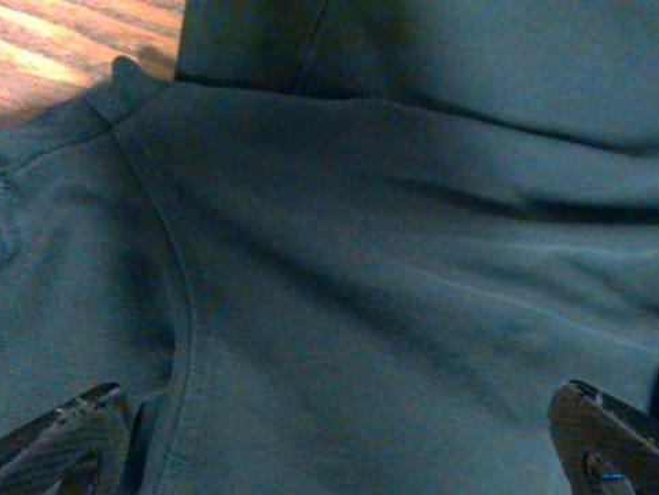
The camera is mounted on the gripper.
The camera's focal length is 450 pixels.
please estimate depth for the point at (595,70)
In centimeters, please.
Approximately 21.5 centimeters.
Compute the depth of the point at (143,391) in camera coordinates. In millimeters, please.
About 180 millimeters from the camera.
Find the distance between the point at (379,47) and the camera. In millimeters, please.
It's about 192 millimeters away.
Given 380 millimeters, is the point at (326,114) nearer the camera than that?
Yes.
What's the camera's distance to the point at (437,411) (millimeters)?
Roughly 205 millimeters from the viewpoint.
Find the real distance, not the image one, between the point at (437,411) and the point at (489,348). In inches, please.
~1.5 inches
